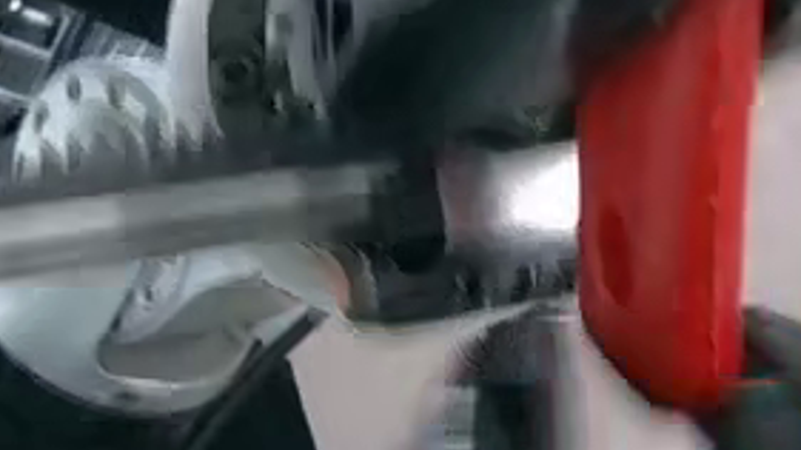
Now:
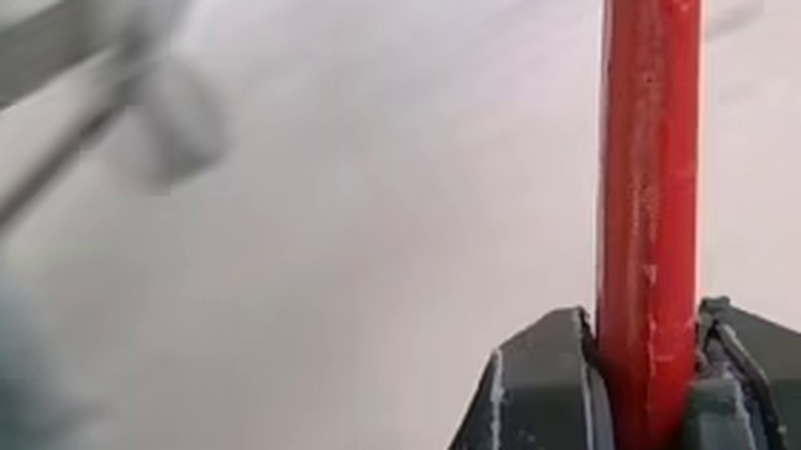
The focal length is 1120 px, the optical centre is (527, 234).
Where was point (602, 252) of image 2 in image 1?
moved
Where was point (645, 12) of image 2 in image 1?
moved
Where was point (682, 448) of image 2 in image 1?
on the gripper
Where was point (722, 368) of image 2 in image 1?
on the gripper
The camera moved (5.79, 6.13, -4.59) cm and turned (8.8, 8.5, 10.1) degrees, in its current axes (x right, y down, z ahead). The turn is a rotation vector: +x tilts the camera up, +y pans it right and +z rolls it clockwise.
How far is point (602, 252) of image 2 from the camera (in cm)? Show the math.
Match in image 1: it moved, so can't triangulate
Depth by eye ≈ 8.3 cm
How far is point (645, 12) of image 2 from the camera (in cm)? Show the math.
Match in image 1: it moved, so can't triangulate
Depth by eye ≈ 7.8 cm
